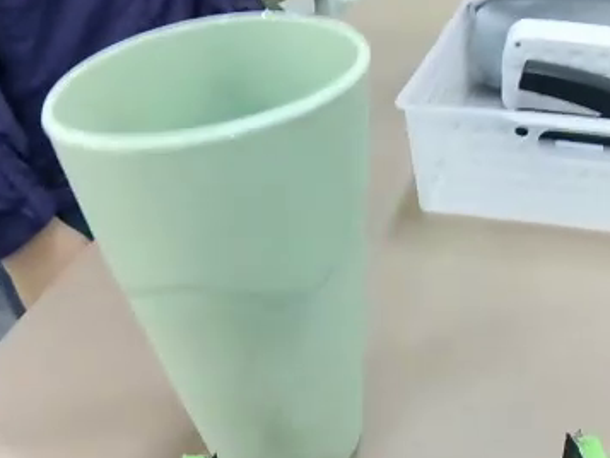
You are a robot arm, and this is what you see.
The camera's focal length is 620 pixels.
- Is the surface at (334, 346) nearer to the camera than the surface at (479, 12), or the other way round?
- The surface at (334, 346).
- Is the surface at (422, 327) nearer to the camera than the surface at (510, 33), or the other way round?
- The surface at (422, 327).
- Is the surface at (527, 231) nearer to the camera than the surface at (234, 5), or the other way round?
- The surface at (527, 231).
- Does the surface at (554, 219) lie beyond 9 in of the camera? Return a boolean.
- True
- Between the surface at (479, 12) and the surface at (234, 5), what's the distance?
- It comes to 9.0 in.
